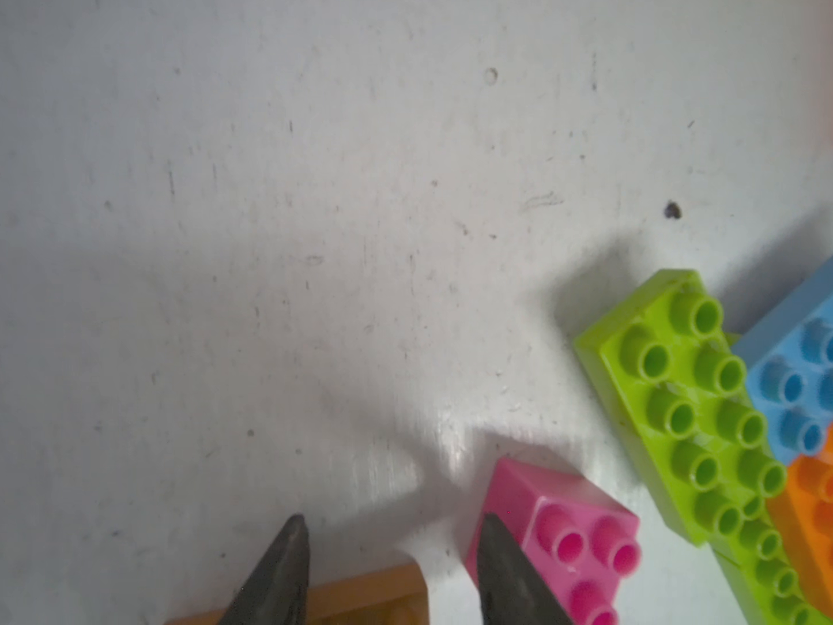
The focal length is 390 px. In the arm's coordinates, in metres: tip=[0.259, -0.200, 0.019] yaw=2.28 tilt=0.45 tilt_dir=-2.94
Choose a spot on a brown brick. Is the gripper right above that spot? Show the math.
Brown brick: pixel (365, 599)
Where the gripper would land: (365, 510)
Offset right in the image ≈ -0.002 m
Offset up in the image ≈ -0.016 m
Image right, in the arm's axes = (cos(yaw), sin(yaw)) = (cos(2.28), sin(2.28)) = (-0.651, 0.759)
Image up, in the arm's axes = (-sin(yaw), cos(yaw)) = (-0.759, -0.651)
Move = offset right × image right + offset up × image up = -0.002 × (-0.651, 0.759) + (-0.016) × (-0.759, -0.651) = (0.013, 0.009) m
Goal = tip + move = (0.259, -0.200) + (0.013, 0.009) = (0.272, -0.191) m
Length of the move = √(0.013² + 0.009²) = 0.016 m
Lined up (within 0.02 m)? 0.016 < 0.02, so yes
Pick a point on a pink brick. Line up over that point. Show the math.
Pink brick: pixel (565, 538)
Where the gripper would land: (365, 510)
Offset right in the image ≈ 0.045 m
Offset up in the image ≈ -0.003 m
Image right, in the arm's axes = (cos(yaw), sin(yaw)) = (cos(2.28), sin(2.28)) = (-0.651, 0.759)
Image up, in the arm's axes = (-sin(yaw), cos(yaw)) = (-0.759, -0.651)
Move = offset right × image right + offset up × image up = 0.045 × (-0.651, 0.759) + (-0.003) × (-0.759, -0.651) = (-0.027, 0.036) m
Goal = tip + move = (0.259, -0.200) + (-0.027, 0.036) = (0.232, -0.164) m
Length of the move = √((-0.027)² + 0.036²) = 0.045 m
Already lined up (within 0.02 m)? 0.045 ≥ 0.02, so no
